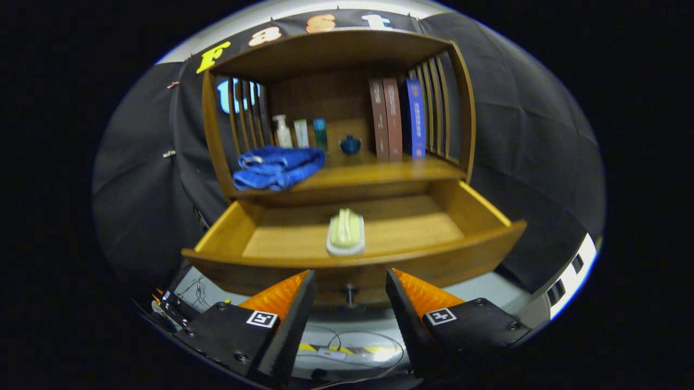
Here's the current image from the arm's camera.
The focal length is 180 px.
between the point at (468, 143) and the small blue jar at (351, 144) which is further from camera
small blue jar at (351, 144)
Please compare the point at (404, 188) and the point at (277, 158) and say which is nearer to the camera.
point at (277, 158)
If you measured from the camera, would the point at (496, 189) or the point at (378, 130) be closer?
point at (378, 130)
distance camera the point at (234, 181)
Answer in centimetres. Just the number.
34.7
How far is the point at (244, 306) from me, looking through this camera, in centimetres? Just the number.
7.2
